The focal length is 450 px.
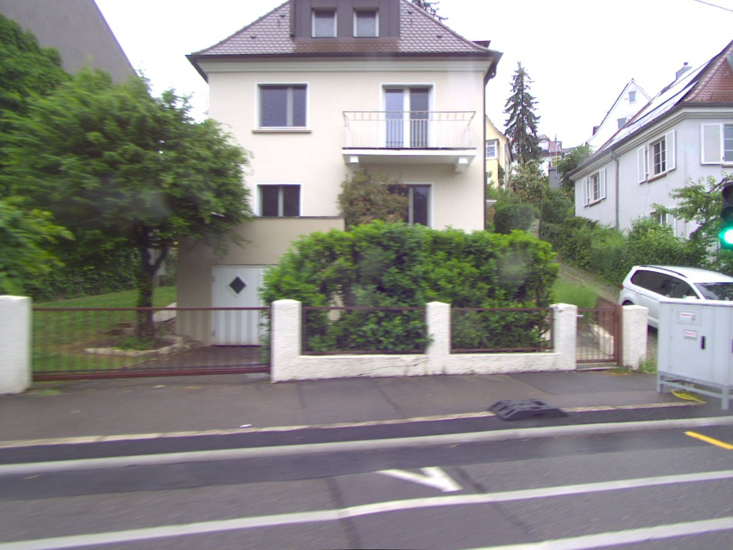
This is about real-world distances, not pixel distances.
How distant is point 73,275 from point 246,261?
325 inches

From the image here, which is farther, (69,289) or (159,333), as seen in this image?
(69,289)

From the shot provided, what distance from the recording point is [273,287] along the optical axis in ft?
22.9

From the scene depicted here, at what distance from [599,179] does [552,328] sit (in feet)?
65.0

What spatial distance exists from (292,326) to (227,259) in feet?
20.1

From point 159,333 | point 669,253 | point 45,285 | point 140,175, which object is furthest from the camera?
point 45,285

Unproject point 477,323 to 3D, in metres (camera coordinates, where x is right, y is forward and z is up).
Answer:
(1.89, 7.64, -0.79)

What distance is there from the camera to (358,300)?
23.5ft

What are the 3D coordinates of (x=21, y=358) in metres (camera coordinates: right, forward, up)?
(-4.48, 5.94, -1.04)

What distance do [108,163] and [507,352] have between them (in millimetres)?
8840

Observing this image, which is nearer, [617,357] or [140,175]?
[617,357]

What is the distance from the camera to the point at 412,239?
7580mm

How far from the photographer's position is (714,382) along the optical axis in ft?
19.3

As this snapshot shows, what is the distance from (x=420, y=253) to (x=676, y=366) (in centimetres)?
404

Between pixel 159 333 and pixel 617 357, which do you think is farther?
pixel 159 333

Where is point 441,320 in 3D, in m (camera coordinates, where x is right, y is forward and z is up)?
(1.21, 7.18, -0.70)

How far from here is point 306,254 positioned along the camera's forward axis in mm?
6959

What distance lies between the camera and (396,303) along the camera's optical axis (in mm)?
7265

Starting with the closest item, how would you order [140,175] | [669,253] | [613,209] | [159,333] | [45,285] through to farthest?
[140,175]
[159,333]
[669,253]
[45,285]
[613,209]

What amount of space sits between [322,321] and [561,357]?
413 centimetres

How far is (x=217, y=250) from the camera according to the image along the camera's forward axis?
10.8 m

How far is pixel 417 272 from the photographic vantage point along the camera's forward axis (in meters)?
7.55

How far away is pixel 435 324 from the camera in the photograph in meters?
7.14
